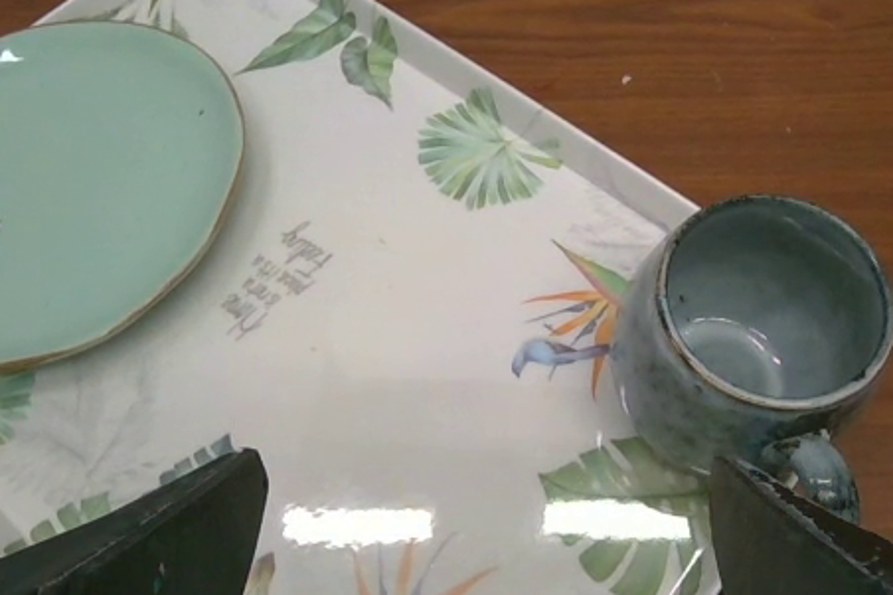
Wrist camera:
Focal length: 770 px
Hey, is the plate at x=60, y=186 at most 70 cm away from the gripper's fingertips if you measure in a straight line? Reply YES or NO.
YES
Does the mug lie more than 40 cm away from the gripper's fingertips in a direct line? Reply YES or NO.
NO
Gripper fingertips to the tray at x=396, y=364, straight line: more than 40 cm? Reply YES or NO.
NO
